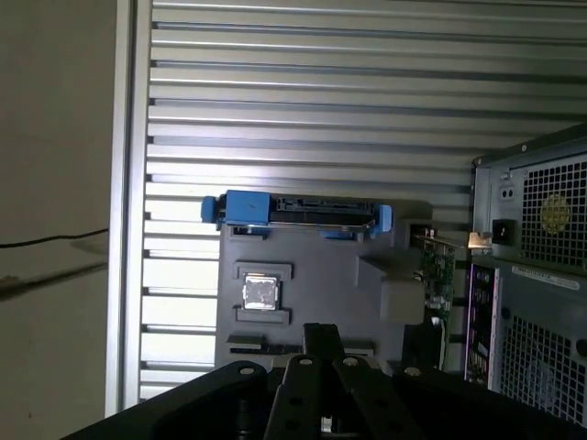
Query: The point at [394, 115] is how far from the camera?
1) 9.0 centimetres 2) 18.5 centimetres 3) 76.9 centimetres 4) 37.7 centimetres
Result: 4
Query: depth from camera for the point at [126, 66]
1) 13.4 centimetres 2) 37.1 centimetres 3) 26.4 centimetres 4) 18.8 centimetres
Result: 2
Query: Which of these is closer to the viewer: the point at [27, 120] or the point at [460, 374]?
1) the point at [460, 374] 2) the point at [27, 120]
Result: 1
